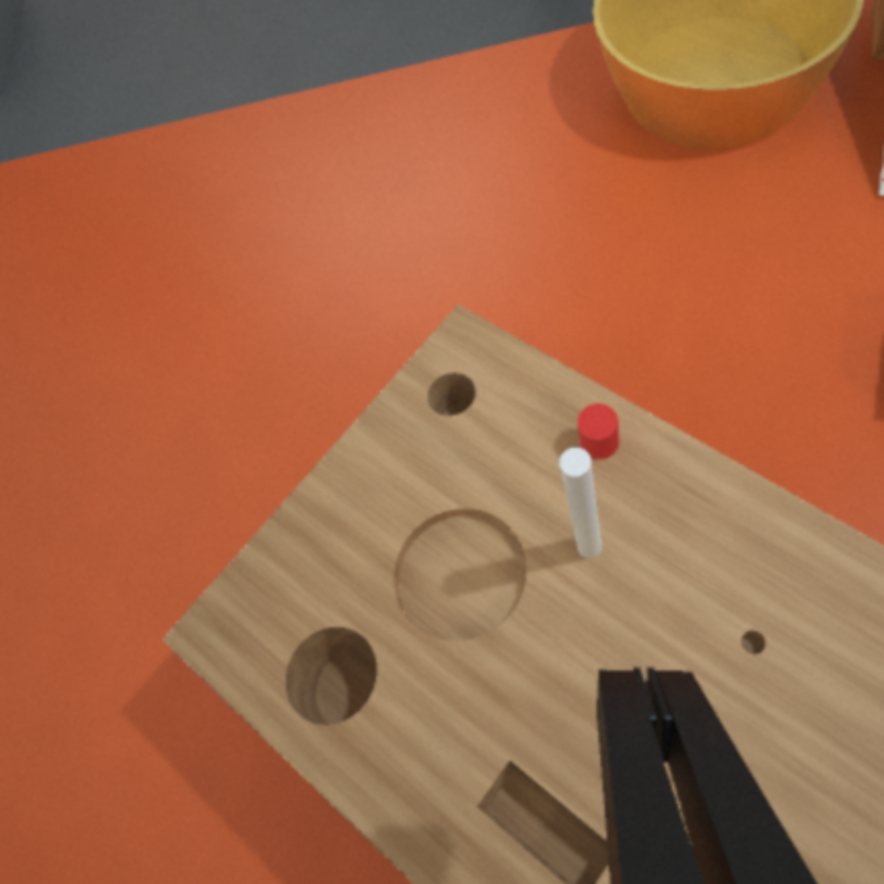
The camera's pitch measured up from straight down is 29°.
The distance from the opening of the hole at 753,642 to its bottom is 6 millimeters.
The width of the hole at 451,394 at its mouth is 18 millimeters.
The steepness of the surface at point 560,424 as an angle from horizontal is 0°.
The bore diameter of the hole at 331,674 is 29 millimeters.
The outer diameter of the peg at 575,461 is 7 millimeters.
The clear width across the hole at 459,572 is 43 millimeters.
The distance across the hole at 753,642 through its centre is 7 millimeters.
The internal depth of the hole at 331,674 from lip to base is 27 millimeters.
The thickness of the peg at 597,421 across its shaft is 13 millimeters.
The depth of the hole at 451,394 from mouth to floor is 22 millimeters.
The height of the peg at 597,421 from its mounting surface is 15 millimeters.
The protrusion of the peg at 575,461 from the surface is 64 millimeters.
